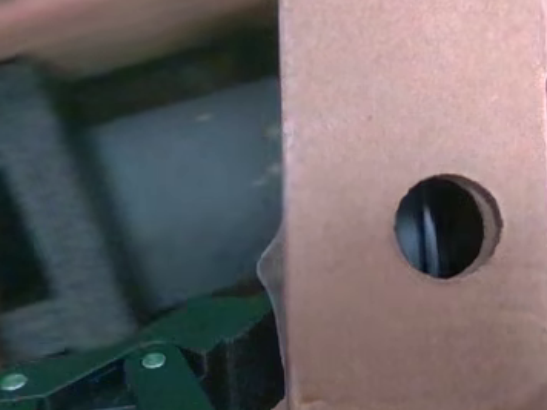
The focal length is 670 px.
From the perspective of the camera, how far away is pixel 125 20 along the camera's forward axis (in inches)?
18.14

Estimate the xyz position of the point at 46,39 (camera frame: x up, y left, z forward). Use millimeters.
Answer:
(104, 140, 456)

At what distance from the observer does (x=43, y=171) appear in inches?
20.00

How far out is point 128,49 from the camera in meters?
0.528

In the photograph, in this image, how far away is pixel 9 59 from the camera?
0.483 m

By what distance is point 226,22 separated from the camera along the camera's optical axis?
530mm

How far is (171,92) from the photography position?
0.587m

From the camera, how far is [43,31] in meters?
0.442

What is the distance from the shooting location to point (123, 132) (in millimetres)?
582

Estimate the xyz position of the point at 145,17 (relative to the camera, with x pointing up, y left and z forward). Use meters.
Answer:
(0.123, 0.081, 0.466)

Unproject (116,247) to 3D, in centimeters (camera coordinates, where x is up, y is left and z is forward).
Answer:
(-3.5, 12.0, 55.0)

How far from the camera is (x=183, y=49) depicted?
569 millimetres
